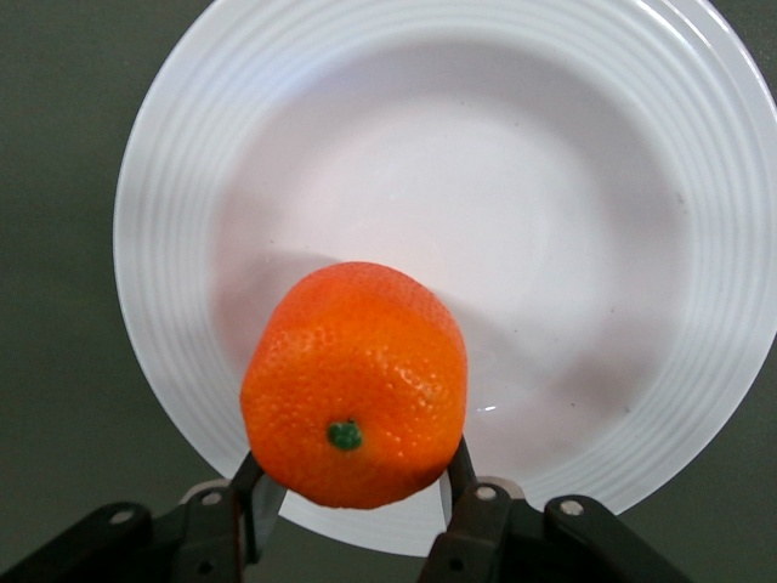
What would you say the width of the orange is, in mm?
60 mm
